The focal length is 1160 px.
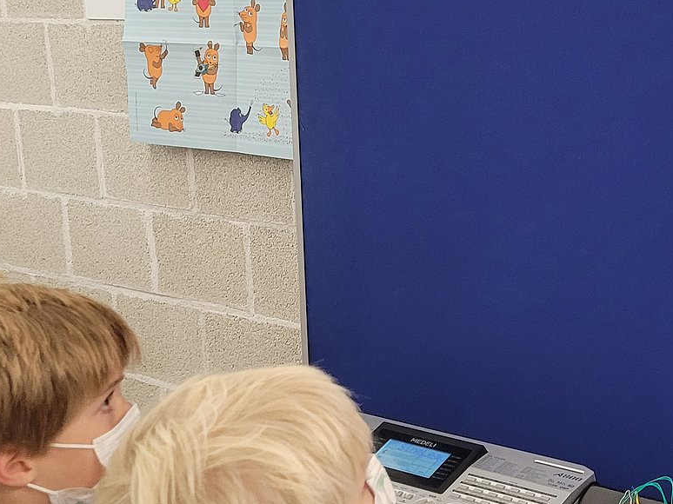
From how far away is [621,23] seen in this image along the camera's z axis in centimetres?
137

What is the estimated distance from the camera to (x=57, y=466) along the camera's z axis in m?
1.22

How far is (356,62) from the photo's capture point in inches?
67.0

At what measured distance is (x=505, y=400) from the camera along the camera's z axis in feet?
5.30

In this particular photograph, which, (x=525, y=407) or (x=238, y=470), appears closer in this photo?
(x=238, y=470)

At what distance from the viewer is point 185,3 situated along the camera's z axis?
2231 millimetres

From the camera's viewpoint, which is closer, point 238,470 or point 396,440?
point 238,470

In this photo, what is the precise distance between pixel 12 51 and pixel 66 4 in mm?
223

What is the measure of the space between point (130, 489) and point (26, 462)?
1.03 feet

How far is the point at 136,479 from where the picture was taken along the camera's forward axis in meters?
0.92

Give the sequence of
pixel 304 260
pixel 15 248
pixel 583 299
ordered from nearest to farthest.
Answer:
pixel 583 299 → pixel 304 260 → pixel 15 248

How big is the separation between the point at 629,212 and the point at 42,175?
5.24 feet

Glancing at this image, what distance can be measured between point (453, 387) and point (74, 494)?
0.60 m

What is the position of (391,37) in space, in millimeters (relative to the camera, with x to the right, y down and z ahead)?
(80, -303, 1646)

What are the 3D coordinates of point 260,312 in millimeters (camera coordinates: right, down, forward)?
(-138, 114, 2257)

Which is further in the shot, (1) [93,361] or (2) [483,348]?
(2) [483,348]

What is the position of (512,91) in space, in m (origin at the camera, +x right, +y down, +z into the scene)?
(0.23, -0.21, 1.51)

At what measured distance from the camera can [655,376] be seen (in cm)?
143

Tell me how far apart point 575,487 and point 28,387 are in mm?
645

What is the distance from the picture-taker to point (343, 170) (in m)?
1.76

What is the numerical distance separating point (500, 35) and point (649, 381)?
0.49 m

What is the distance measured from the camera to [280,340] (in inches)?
88.0

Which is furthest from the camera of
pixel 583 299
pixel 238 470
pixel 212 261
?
pixel 212 261
